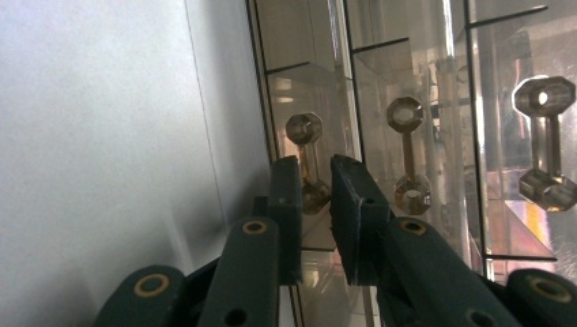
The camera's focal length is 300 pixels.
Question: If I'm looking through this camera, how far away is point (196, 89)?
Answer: ~8.3 centimeters

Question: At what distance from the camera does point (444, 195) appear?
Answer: ~9.0 centimeters

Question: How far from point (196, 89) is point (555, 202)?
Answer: ~10.0 centimeters

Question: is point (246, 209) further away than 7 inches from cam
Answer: Nope

